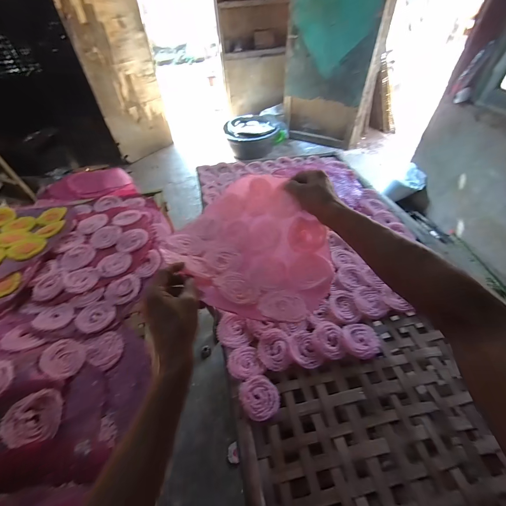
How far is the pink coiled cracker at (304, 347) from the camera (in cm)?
53.0
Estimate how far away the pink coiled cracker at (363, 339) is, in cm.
53.9
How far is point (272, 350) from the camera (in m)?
0.523
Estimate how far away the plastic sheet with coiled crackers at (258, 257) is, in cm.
47.2
